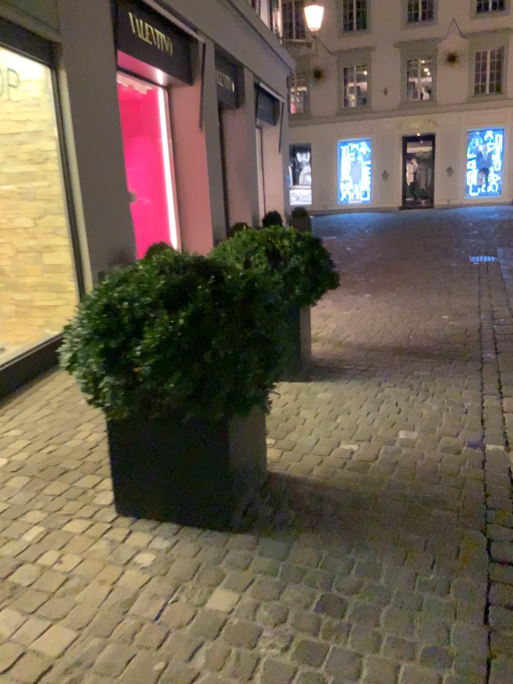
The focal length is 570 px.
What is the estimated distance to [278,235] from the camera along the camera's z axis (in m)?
3.67

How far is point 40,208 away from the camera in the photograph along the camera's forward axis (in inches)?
182

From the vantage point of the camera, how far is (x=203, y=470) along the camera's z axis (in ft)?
6.78

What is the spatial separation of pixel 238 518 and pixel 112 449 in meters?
0.55

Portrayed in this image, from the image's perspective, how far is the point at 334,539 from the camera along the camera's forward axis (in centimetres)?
209

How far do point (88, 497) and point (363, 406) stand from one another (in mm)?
1619

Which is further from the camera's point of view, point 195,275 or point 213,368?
point 195,275

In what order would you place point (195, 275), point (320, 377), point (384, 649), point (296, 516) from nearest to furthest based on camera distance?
point (384, 649)
point (195, 275)
point (296, 516)
point (320, 377)

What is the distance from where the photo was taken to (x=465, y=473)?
2.50 meters

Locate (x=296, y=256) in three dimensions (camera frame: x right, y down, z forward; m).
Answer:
(0.26, -0.48, 3.54)

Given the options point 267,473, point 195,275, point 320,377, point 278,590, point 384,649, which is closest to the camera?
point 384,649

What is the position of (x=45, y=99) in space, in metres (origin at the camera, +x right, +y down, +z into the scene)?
(-1.62, -1.82, 4.41)

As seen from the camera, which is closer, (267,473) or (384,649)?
(384,649)

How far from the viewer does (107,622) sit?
1.71m

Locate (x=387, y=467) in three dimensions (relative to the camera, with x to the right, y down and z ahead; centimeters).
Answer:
(60, 60, 258)

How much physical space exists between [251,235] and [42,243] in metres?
2.03

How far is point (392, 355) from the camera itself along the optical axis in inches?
164

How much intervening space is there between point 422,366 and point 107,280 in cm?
248

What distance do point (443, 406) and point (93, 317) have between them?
2.12 meters

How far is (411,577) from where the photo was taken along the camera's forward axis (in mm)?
1872

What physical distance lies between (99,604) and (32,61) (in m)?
3.90

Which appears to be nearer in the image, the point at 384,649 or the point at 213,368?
the point at 384,649

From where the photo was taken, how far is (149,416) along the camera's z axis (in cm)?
206
